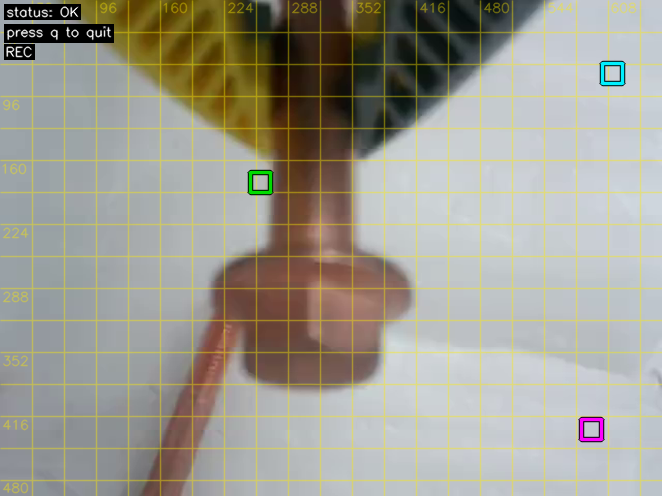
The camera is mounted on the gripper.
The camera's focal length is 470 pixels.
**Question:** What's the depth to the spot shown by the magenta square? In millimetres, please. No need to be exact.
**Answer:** 246

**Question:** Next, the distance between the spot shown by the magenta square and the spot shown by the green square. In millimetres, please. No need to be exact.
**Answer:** 225

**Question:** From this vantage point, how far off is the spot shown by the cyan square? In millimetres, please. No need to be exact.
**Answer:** 275

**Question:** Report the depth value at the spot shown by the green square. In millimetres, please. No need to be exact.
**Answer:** 281

